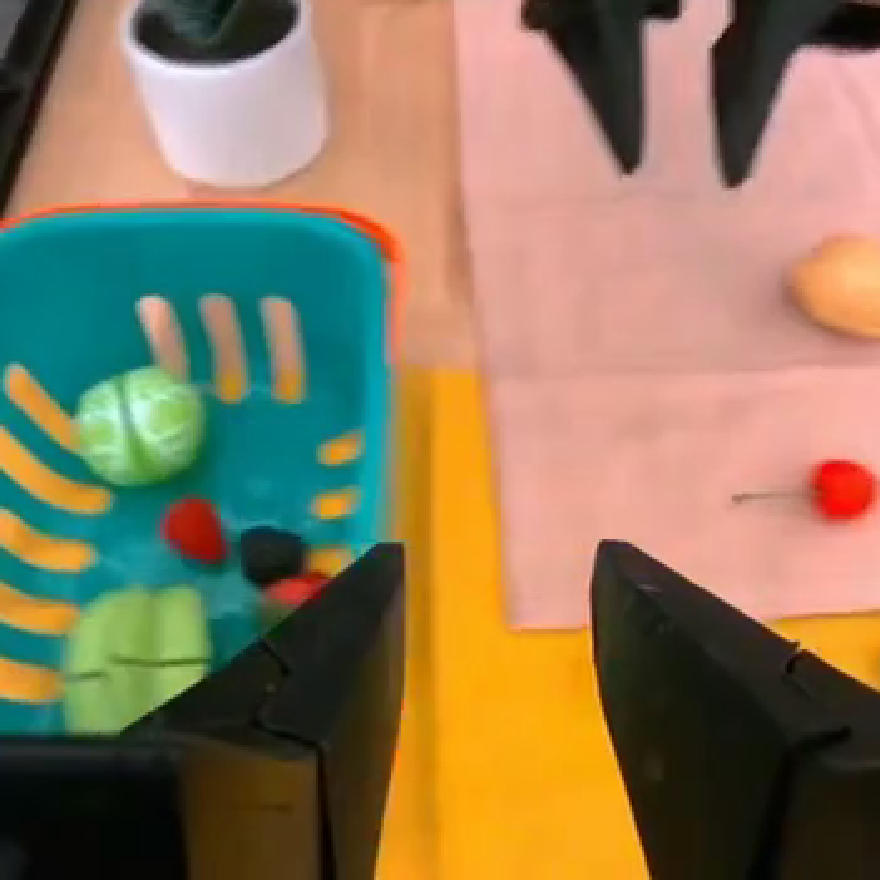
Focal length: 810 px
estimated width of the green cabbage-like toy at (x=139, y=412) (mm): 50
